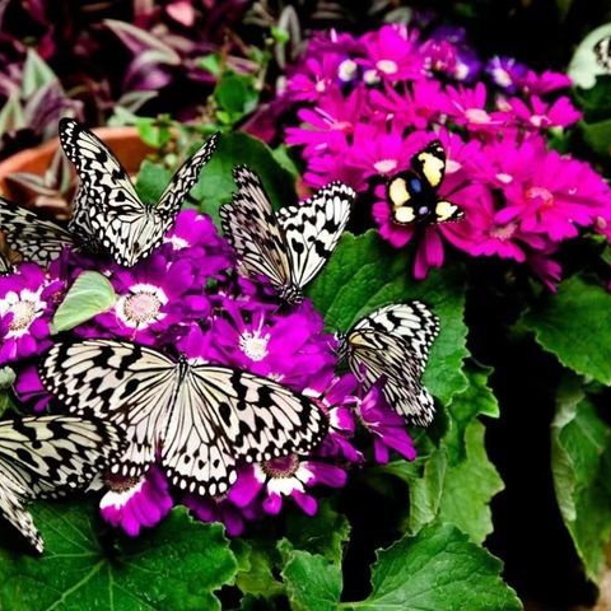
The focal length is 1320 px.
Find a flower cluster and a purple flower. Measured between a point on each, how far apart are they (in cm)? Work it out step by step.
Flower cluster: pixel (200, 334), depth ≈ 51.4 cm
Purple flower: pixel (284, 483), depth ≈ 51.1 cm
Difference across the image ≈ 6.6 cm
Depth difference = 51.4 − 51.1 = 0.3 cm
Distance = √(difference across the image² + depth difference²) = √(6.6² + 0.3²) = 6.6 cm
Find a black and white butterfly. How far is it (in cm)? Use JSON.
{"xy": [182, 411], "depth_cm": 48.9}
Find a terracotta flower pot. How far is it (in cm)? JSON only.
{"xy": [49, 149], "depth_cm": 78.2}
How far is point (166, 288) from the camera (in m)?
0.532
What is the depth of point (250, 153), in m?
0.670
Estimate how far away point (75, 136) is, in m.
0.549
